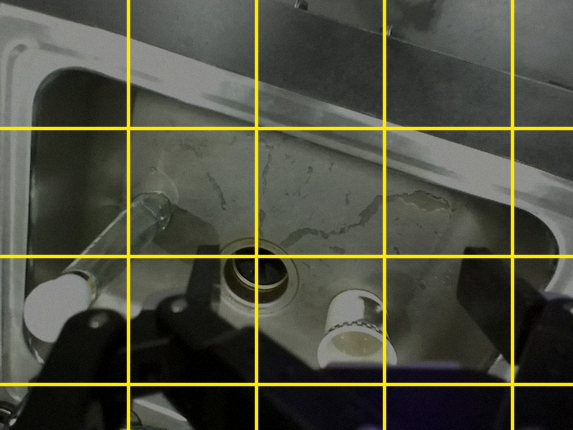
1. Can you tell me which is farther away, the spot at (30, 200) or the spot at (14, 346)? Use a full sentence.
Checking the spot at (30, 200) against the spot at (14, 346), the farther from the camera turns out to be the spot at (14, 346).
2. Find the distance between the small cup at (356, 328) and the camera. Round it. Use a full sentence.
The small cup at (356, 328) sits 48cm from the camera.
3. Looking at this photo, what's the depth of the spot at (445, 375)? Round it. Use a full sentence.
The estimated depth of the spot at (445, 375) from the camera is 9cm.
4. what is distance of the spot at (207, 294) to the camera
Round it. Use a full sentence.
The depth of the spot at (207, 294) is 12cm.
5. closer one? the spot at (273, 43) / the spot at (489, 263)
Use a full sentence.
Of the spot at (273, 43) and the spot at (489, 263), the lower depth value goes to the spot at (489, 263).
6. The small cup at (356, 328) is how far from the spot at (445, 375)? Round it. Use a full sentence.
The distance of the spot at (445, 375) from the small cup at (356, 328) is about 40cm.
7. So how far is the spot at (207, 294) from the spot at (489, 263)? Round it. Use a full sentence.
The real-world distance between the spot at (207, 294) and the spot at (489, 263) is approximately 9cm.
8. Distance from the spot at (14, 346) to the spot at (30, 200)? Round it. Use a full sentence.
The Euclidean distance from the spot at (30, 200) to the spot at (14, 346) measures 20cm.
